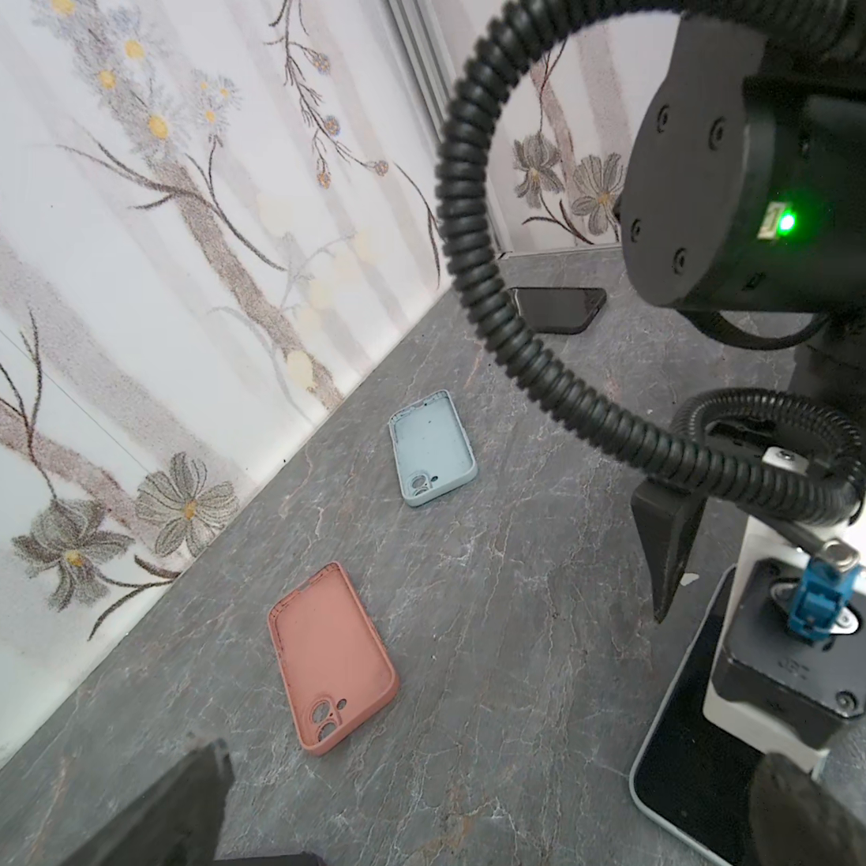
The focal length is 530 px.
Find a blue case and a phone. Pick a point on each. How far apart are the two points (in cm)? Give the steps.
Blue case: pixel (435, 459), depth ~ 52.6 cm
Phone: pixel (556, 310), depth ~ 62.1 cm
Offset in the image plane ~ 21.1 cm
Depth offset = 62.1 - 52.6 = 9.5 cm
Total distance = sqrt(offset in the image plane**2 + depth offset**2) = sqrt(21.1**2 + 9.5**2) = 23.1 cm
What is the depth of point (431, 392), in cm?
61.6
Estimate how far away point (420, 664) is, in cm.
37.7
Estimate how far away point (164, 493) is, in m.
0.579
